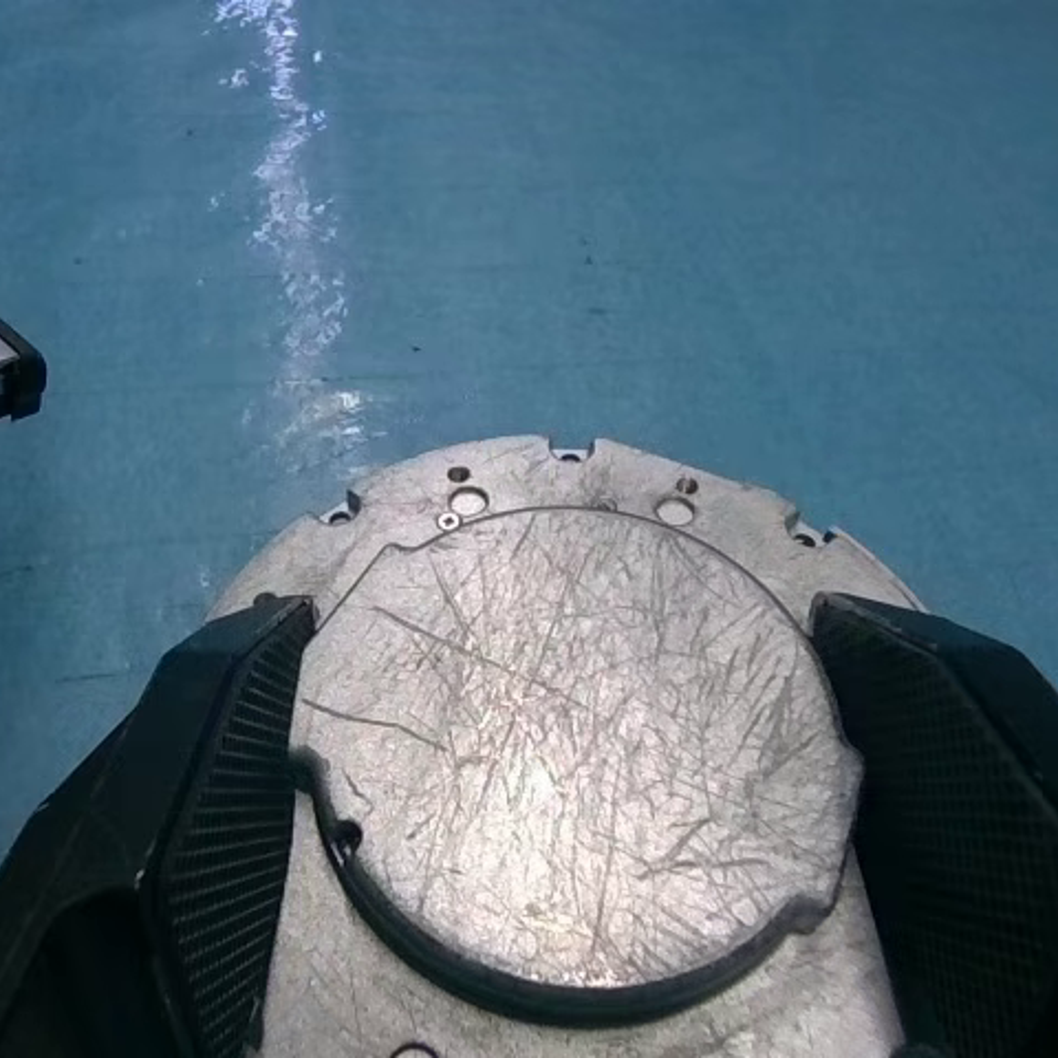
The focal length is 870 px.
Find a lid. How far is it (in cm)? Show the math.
Position in the image: (569, 750)
Opposite edges: (480, 516), (670, 979)
Apparent size = √((670 - 480)² + (979 - 516)²) = 500 px
Physical size ≈ 5.4 cm
Distance from the camera = focal length × physical size / apparent size = 870 × 5.4 / 500 = 9.4 cm
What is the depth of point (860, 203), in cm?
22.1
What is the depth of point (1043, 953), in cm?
6.2
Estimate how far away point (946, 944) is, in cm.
7.3
